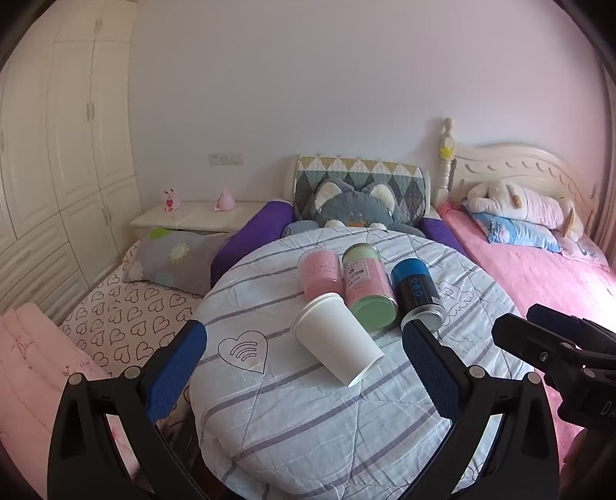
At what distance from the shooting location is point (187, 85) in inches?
45.21

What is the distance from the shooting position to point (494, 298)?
0.328m

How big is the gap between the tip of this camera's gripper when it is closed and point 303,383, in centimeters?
14.9

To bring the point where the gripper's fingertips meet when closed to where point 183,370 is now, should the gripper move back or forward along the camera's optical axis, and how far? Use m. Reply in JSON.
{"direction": "back", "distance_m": 0.051}

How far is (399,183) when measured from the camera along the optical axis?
1065 mm

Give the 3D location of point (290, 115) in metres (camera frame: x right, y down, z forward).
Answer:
(-0.066, -0.769, 1.173)

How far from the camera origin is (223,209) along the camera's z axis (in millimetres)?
1361

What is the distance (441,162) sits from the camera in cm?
107.7

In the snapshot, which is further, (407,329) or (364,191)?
(364,191)

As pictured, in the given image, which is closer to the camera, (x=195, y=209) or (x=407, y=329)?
(x=407, y=329)

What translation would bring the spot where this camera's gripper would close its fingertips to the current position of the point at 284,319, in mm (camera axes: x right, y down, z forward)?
(-25, 57, 190)

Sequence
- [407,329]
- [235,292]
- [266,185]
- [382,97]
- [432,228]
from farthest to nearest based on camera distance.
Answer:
[266,185] → [382,97] → [432,228] → [235,292] → [407,329]

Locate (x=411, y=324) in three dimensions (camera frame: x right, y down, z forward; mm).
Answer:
(51, 33, 100)

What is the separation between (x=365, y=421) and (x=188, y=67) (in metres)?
1.856

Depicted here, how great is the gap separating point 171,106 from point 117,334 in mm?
1465

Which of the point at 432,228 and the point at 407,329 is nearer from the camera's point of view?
the point at 407,329

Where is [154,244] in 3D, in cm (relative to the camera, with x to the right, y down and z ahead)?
(-78.7, -4.6, 109.0)

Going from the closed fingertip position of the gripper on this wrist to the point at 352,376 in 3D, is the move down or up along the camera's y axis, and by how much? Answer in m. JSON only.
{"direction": "down", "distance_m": 0.085}

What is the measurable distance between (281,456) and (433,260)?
0.446 m

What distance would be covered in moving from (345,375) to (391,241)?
1.238 feet

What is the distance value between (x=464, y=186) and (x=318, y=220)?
0.895 m

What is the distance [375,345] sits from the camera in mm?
226

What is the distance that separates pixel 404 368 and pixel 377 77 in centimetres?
131.6

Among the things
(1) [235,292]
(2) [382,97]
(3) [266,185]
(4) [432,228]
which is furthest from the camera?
(3) [266,185]

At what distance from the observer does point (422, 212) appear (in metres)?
1.048

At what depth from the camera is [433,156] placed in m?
1.101

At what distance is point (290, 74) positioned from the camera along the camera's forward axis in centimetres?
104.5
